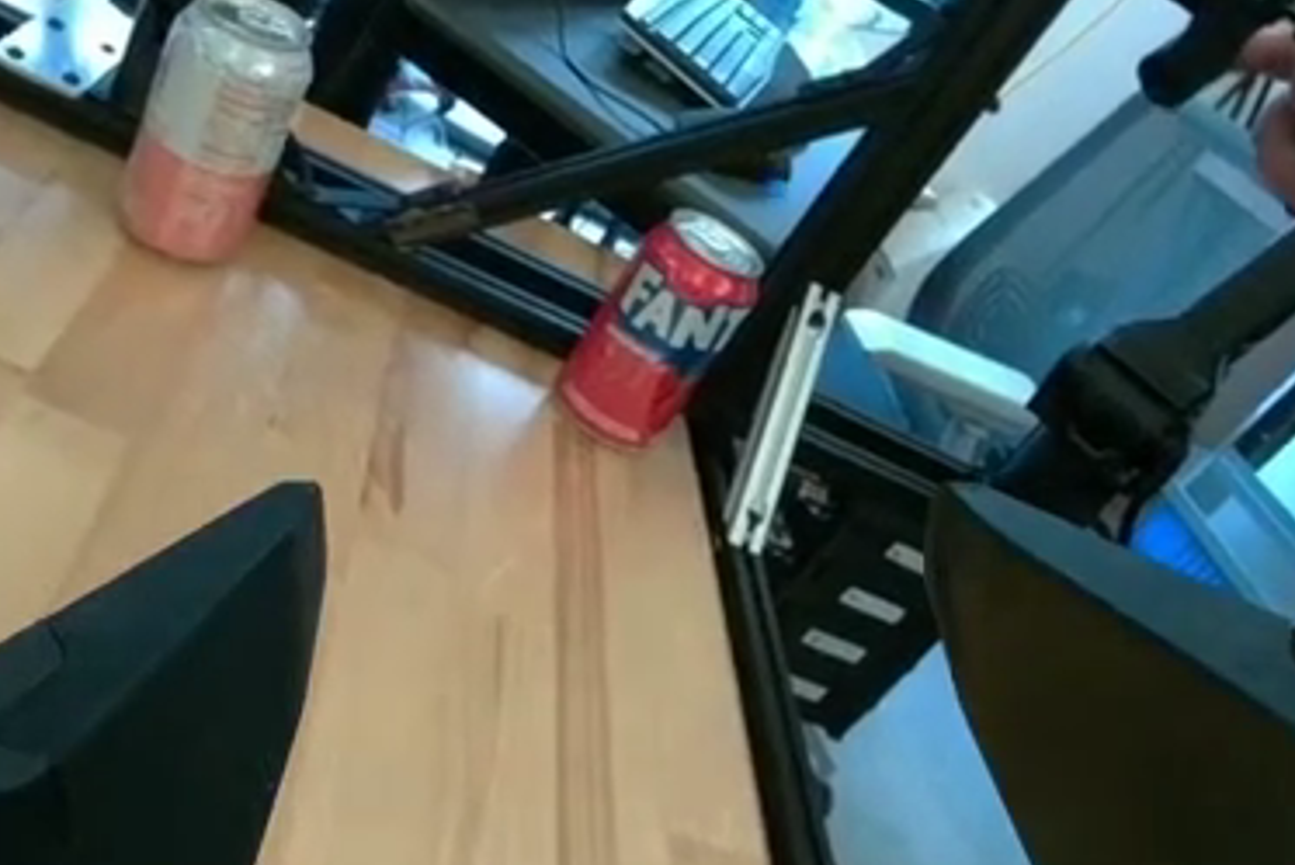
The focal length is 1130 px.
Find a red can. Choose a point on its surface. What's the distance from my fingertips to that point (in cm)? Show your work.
Where the fingertips would meet: pixel (621, 528), depth ≈ 11.0 cm
Red can: pixel (671, 314), depth ≈ 55.8 cm
Ahead = object depth − fingertip depth = 55.8 − 11.0 = 44.8 cm
Right of the fingertips ≈ 6.6 cm
Down from the fingertips ≈ -2.8 cm
Straight-line distance = √(ahead² + right² + down²) = √(44.8² + 6.6² + (-2.8)²) = 45.4 cm
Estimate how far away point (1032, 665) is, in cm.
8.7
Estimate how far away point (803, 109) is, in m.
0.581
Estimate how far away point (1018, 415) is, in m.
1.241
